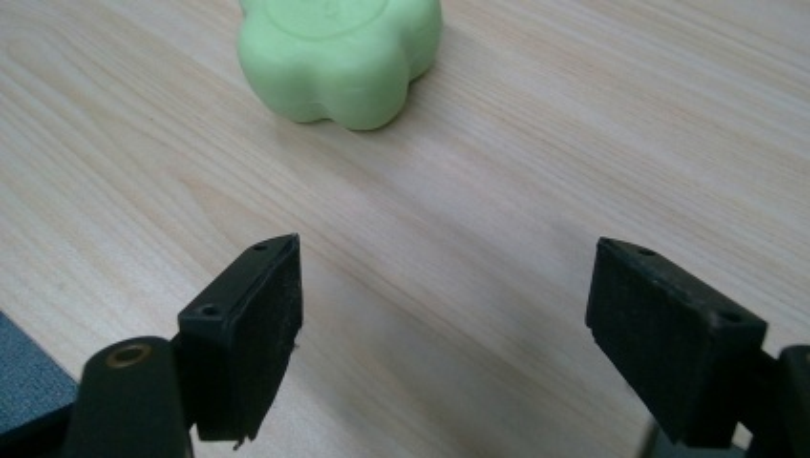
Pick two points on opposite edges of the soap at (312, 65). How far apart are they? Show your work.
Real span ≈ 6.0 cm
Endpoints: (241, 65), (430, 65)
Span in the image = 430 − 241 = 189 px
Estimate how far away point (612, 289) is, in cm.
8.5
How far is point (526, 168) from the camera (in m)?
0.142
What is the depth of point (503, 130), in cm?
14.7
